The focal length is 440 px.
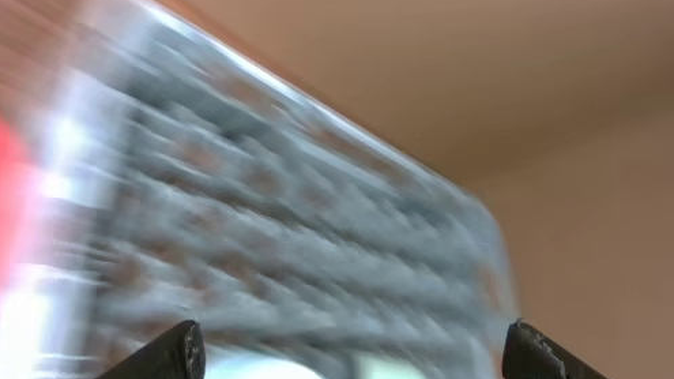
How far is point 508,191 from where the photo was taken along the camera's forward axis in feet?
2.037

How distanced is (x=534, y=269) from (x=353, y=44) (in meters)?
0.372

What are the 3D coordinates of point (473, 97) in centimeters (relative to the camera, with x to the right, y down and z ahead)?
(16.9, -11.4, 53.8)

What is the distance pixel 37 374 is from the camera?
223 mm

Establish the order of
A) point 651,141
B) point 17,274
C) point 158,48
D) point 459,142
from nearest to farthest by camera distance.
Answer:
point 17,274 → point 158,48 → point 651,141 → point 459,142

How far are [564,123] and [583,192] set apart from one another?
0.098 meters

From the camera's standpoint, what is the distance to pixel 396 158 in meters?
0.446

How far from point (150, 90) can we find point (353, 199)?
0.197 metres

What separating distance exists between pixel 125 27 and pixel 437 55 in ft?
1.045

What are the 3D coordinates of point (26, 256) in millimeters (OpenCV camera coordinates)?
(-170, 37, 248)

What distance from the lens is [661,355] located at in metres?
0.471

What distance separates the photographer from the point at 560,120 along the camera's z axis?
1.904ft

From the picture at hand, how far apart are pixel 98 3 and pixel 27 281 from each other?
23.0 centimetres

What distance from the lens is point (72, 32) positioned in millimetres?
331

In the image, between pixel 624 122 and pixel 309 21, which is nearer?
pixel 309 21

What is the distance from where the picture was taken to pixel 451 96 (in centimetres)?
53.7

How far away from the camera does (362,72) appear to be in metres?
0.498

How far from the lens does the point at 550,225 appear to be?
0.574 meters

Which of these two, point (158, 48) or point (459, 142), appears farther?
point (459, 142)

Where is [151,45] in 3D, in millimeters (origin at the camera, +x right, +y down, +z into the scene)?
(-119, -93, 286)

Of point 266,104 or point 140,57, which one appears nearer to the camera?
point 140,57

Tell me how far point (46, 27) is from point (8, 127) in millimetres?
90

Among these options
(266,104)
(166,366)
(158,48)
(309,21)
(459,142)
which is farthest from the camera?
(459,142)
